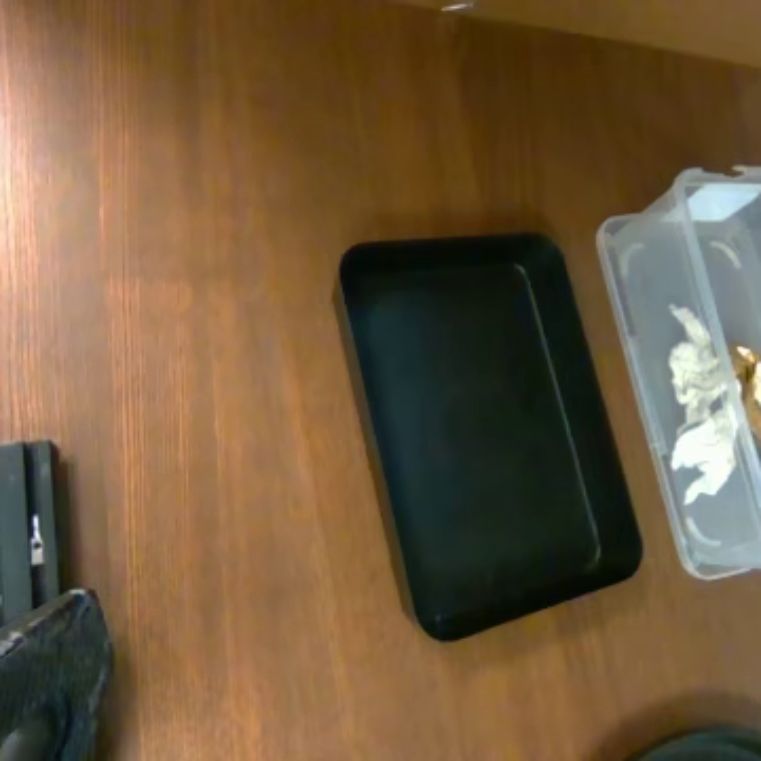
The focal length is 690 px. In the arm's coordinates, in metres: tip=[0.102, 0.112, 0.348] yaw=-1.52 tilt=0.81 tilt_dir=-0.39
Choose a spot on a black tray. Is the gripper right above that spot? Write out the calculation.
Black tray: at (491, 444)
Going straight down, the gripper lands at: (202, 571)
Error right in the picture ≈ 0.201 m
Error up in the picture ≈ 0.095 m
Picture right, in the arm's axes = (cos(yaw), sin(yaw)) = (cos(-1.52), sin(-1.52)) = (0.051, -0.999)
Picture up, in the arm's axes = (-sin(yaw), cos(yaw)) = (0.999, 0.051)
Move = error right * picture right + error up * picture up = 0.201 * (0.051, -0.999) + 0.095 * (0.999, 0.051) = (0.105, -0.196) m
Target = tip + move = (0.102, 0.112) + (0.105, -0.196) = (0.207, -0.084) m
Length of the move = sqrt(0.105^2 + (-0.196)^2) = 0.222 m
Lined up (within 0.02 m)? 0.222 >= 0.02, so no
